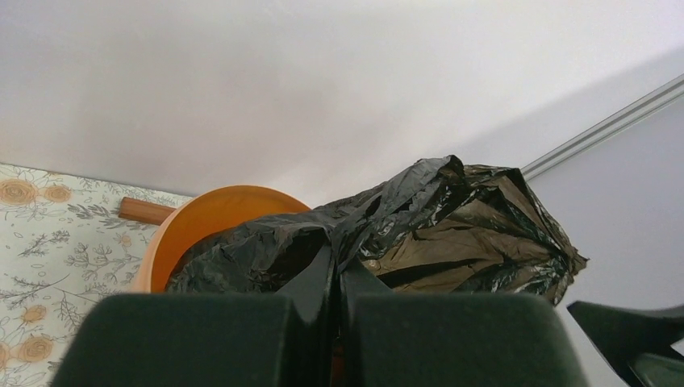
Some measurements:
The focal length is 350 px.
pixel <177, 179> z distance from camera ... 56.2 centimetres.
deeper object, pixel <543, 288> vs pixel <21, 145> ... Pixel <21, 145>.
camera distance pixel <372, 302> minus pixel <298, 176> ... -60.9 centimetres.
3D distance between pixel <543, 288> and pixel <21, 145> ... 57.6 centimetres.
